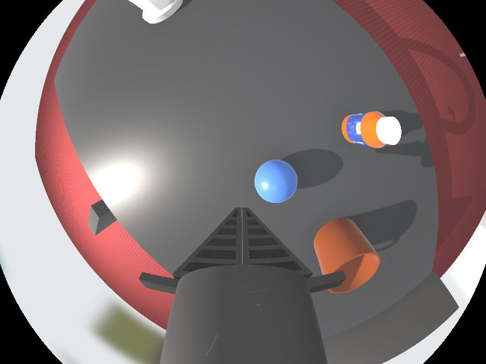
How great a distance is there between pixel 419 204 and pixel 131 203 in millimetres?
661

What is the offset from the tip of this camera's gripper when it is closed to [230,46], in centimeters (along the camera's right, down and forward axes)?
(-1.7, -22.9, 4.9)

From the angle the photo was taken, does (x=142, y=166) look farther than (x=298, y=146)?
Yes

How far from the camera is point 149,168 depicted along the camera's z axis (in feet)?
0.861

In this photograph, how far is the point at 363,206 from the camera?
225mm

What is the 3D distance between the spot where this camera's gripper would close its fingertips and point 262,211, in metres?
0.130

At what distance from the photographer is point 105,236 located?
4.691 feet

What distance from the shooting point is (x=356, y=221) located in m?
0.235

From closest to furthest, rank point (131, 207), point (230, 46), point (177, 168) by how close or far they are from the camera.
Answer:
point (230, 46)
point (177, 168)
point (131, 207)

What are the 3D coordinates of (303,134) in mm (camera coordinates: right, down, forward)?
(85, -68, 209)

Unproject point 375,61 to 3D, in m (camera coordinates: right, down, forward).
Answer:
(0.224, -0.202, 0.144)

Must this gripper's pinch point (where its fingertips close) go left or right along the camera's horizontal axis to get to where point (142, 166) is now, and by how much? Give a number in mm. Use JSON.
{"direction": "left", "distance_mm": 193}

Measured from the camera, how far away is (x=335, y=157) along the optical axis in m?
0.211

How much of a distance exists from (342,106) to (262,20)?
186 millimetres

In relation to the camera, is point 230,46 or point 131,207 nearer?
point 230,46

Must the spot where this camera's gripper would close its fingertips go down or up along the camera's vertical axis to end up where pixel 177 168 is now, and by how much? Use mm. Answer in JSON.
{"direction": "up", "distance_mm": 46}

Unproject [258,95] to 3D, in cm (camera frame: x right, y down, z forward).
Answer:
(2.1, -12.2, 20.1)

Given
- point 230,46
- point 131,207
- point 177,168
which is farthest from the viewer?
point 131,207

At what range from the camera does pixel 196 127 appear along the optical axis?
22.8 cm

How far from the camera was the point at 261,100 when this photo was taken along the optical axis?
20.3 cm

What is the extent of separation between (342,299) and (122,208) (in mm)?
645

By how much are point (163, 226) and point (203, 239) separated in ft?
0.308

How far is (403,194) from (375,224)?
0.298ft

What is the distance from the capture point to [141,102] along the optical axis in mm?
225

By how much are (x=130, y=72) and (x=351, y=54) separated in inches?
15.75

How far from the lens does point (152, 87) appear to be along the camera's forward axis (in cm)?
21.4
